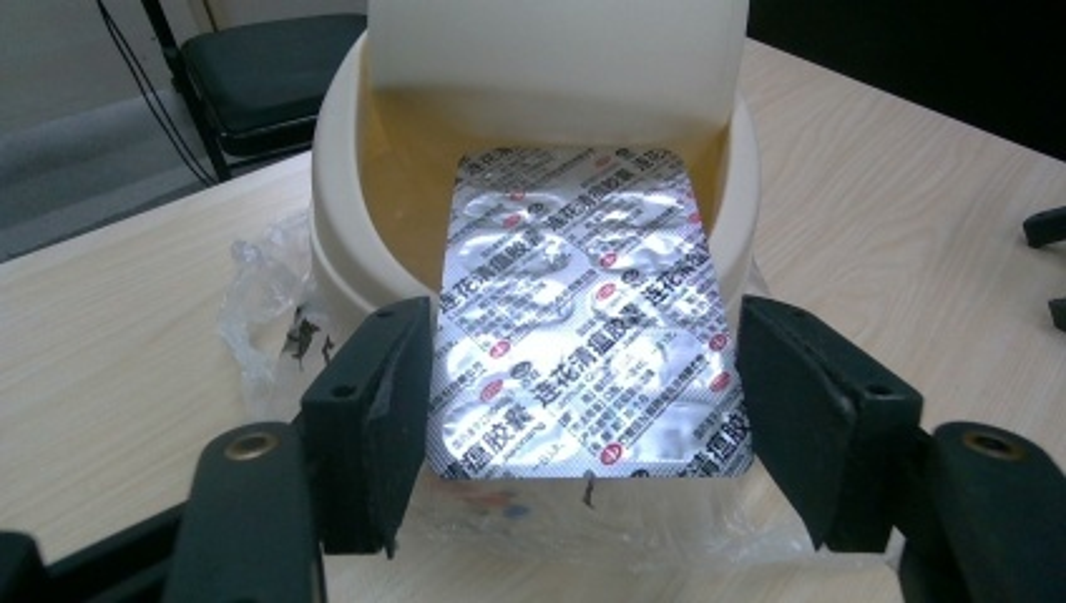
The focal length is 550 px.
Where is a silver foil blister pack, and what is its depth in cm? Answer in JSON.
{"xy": [587, 388], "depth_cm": 9.3}
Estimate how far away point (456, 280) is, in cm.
10.4
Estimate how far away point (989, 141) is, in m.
0.48
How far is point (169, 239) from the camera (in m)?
0.35
